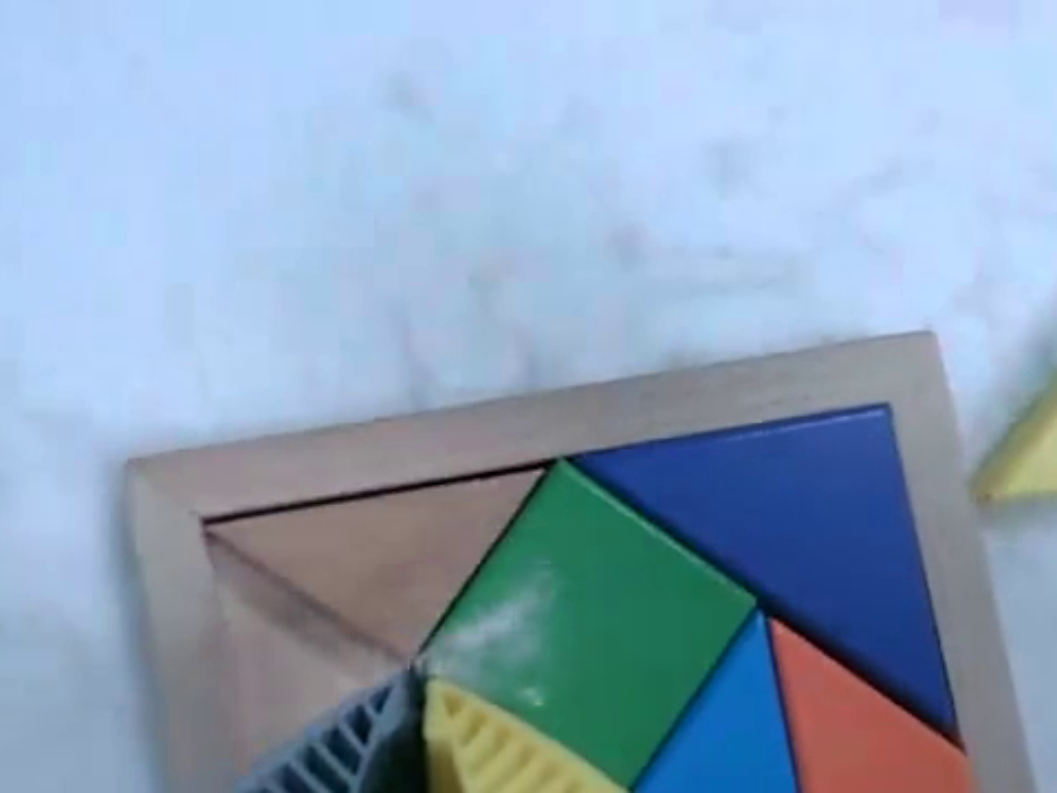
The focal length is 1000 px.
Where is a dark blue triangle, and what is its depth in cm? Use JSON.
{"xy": [789, 529], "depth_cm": 13.1}
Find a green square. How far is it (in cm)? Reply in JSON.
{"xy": [589, 617], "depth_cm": 12.9}
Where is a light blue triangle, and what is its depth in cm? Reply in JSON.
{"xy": [736, 774], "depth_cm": 12.8}
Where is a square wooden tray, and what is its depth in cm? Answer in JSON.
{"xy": [527, 430], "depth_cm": 13.1}
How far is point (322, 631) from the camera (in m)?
0.134
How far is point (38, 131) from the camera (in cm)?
13.7
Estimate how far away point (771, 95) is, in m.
0.140
